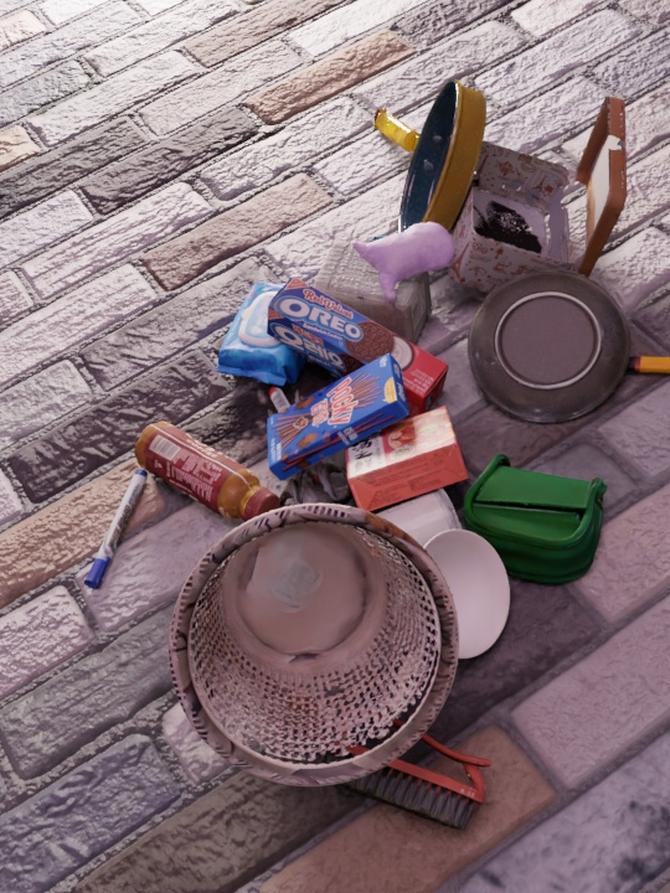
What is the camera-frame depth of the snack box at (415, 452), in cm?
115.7
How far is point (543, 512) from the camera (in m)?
1.086
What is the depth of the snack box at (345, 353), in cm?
125.6
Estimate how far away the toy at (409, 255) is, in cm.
126.7
